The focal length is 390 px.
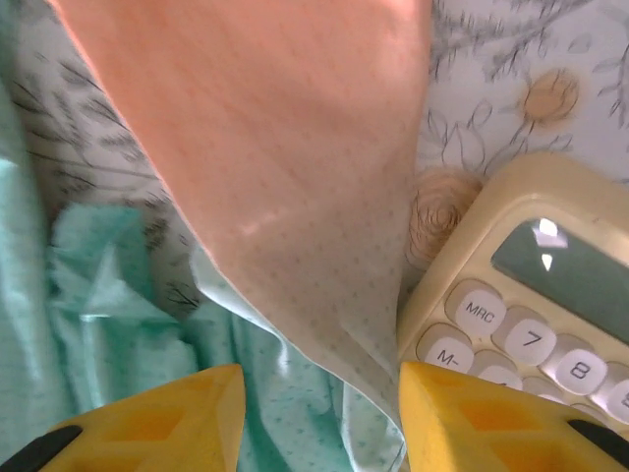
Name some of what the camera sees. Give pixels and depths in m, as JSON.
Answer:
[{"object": "calculator", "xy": [536, 295], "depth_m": 0.123}]

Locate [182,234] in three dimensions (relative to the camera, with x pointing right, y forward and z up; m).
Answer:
(-0.056, 0.158, 0.000)

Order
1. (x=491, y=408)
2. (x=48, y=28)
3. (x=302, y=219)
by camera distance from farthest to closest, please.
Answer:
(x=48, y=28) → (x=302, y=219) → (x=491, y=408)

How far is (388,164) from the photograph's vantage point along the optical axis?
12.5 centimetres

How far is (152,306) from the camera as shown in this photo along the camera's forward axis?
133mm

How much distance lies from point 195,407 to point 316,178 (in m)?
0.074

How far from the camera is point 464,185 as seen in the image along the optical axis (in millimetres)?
143

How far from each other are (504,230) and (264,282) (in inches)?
3.05

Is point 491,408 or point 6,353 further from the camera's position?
point 6,353

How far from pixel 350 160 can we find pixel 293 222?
27mm

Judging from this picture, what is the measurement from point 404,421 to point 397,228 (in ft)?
0.210

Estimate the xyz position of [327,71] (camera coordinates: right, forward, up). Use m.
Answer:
(0.003, 0.122, 0.052)

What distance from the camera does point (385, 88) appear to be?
0.121 m

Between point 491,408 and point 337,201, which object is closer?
point 491,408

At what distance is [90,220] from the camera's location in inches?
5.43

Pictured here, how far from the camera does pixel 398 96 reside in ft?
0.399

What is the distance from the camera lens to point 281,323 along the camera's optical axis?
0.367ft

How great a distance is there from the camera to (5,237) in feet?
0.441
